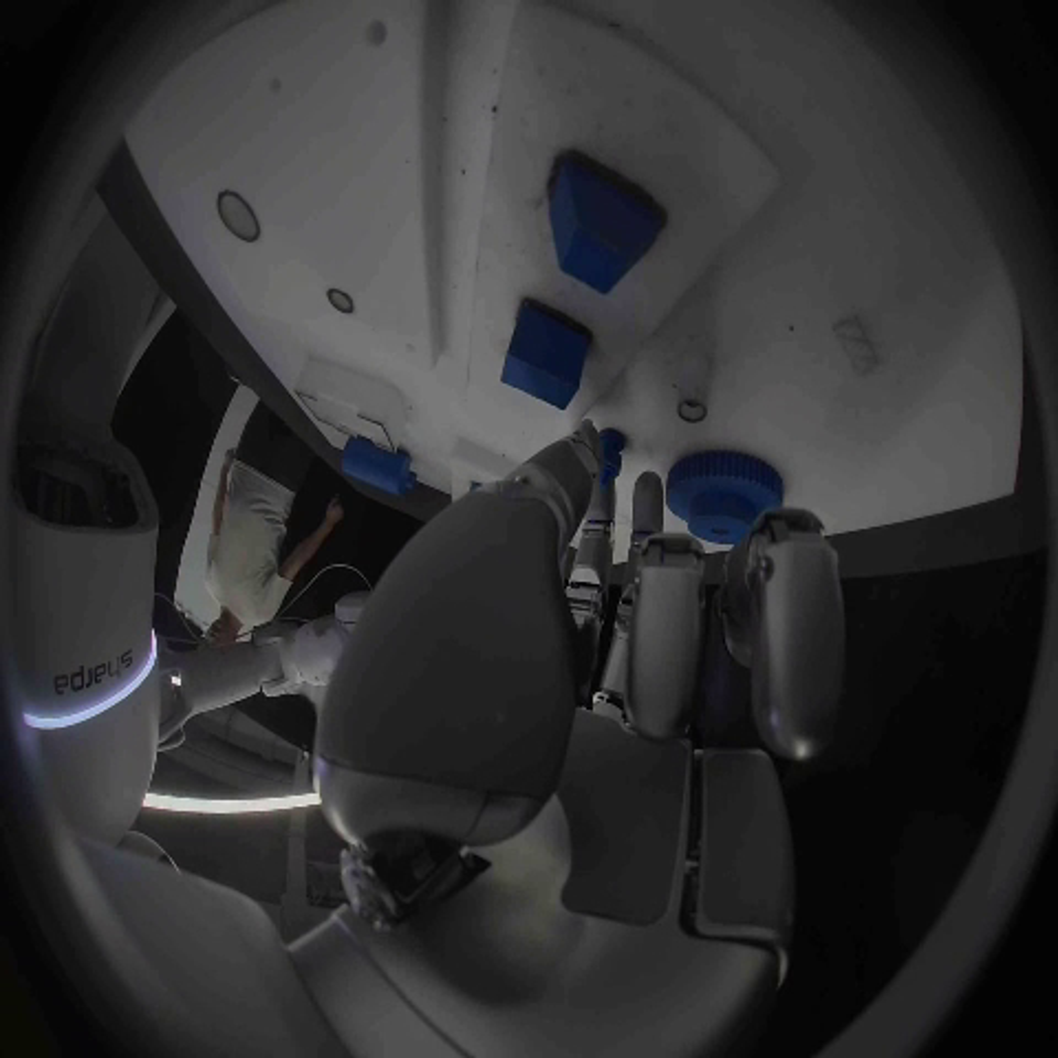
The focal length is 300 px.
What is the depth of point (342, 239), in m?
0.066
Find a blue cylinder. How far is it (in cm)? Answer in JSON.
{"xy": [386, 472], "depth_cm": 25.5}
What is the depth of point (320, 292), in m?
0.088
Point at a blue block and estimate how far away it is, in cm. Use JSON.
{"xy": [545, 353], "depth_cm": 7.8}
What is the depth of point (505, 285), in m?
0.074
